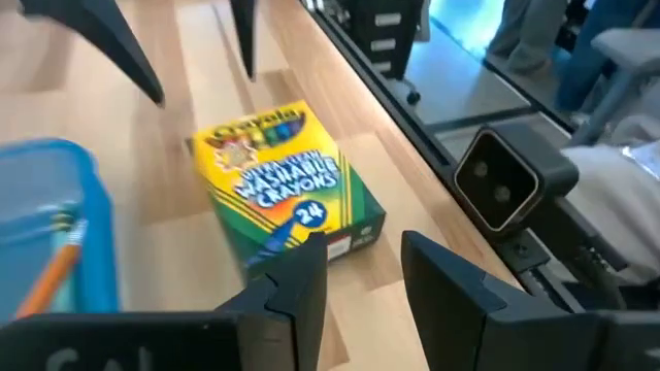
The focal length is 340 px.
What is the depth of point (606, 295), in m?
0.146
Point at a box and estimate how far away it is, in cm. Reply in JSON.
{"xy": [290, 192], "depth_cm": 16.4}
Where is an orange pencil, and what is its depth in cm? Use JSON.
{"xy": [60, 266], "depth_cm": 13.9}
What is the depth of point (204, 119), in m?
0.244
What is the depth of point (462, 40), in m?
2.358
